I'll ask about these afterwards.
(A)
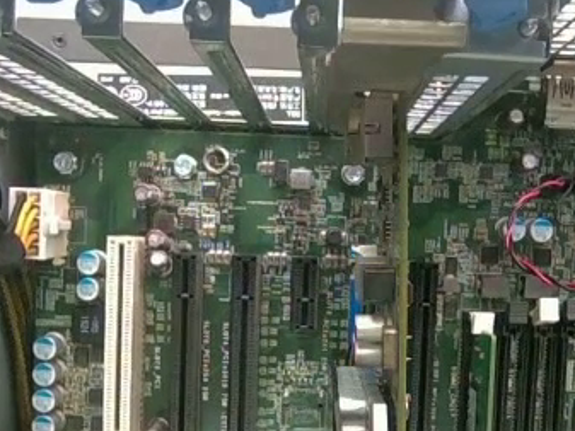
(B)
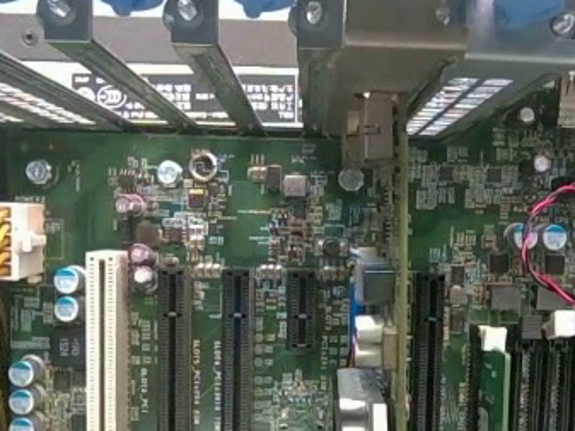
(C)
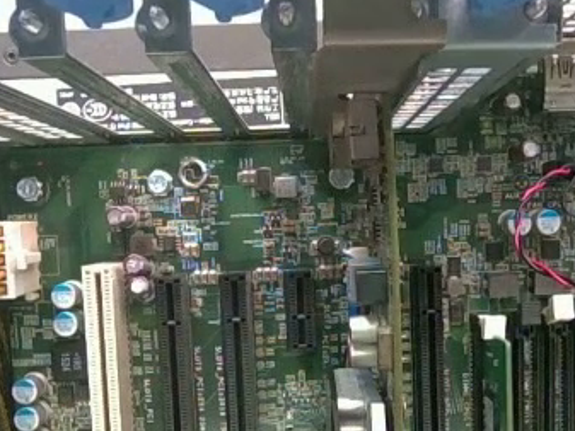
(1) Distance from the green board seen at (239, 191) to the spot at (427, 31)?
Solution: 0.120 m
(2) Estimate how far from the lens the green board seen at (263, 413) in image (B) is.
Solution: 0.219 m
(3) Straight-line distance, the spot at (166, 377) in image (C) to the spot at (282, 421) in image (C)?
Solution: 0.041 m
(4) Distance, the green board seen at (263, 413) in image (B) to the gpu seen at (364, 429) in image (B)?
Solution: 0.093 m
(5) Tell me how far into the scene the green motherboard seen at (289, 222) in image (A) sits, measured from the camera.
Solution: 0.237 m
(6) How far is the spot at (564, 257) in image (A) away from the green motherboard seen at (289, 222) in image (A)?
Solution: 0.098 m
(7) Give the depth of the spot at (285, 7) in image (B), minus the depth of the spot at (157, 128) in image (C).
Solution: -0.097 m
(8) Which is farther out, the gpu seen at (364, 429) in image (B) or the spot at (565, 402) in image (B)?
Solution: The spot at (565, 402) in image (B)
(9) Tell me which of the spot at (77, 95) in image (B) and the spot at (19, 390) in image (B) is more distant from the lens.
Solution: The spot at (19, 390) in image (B)
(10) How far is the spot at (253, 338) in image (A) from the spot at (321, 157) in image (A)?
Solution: 0.068 m
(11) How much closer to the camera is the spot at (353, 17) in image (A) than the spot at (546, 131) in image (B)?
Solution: 0.088 m
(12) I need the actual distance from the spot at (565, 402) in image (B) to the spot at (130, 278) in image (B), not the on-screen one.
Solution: 0.148 m
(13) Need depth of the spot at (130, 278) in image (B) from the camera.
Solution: 0.217 m
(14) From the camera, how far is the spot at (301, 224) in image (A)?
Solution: 0.237 m
